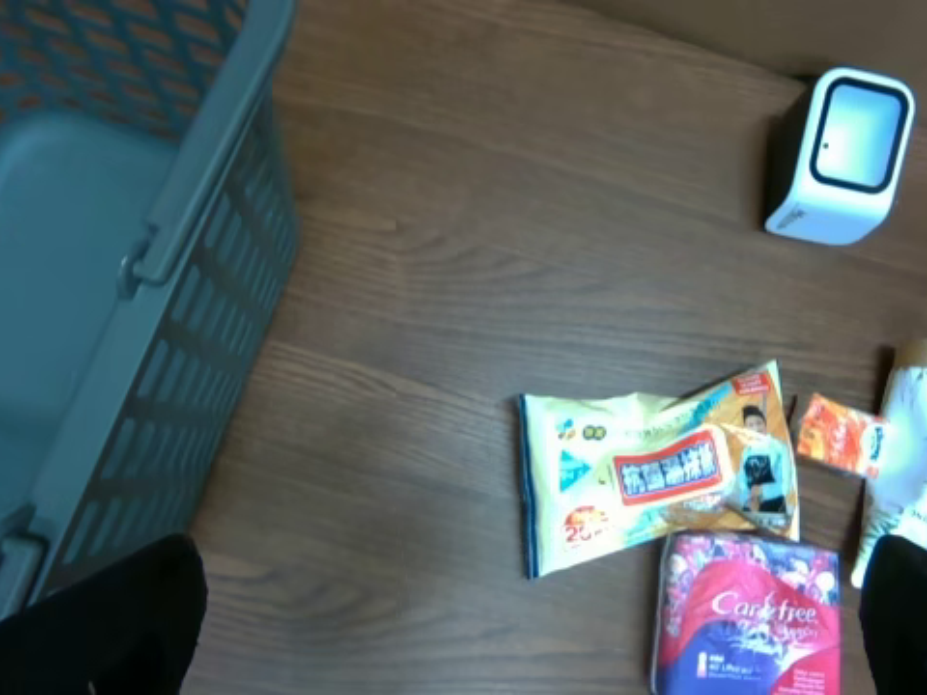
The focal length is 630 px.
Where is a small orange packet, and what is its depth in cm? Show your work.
Position in the image: (842, 433)
Edges: (799, 421), (883, 452)
Size in pixels = √((883 − 799)² + (452 − 421)²) = 90 px
Actual size ≈ 7.5 cm
Depth = focal length × actual size ÷ size in pixels = 630 × 7.5 ÷ 90 = 52.5 cm
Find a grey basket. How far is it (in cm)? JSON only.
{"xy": [101, 215], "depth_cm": 46.2}
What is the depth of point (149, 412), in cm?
27.7
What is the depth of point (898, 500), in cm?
49.7
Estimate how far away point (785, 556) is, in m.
0.458
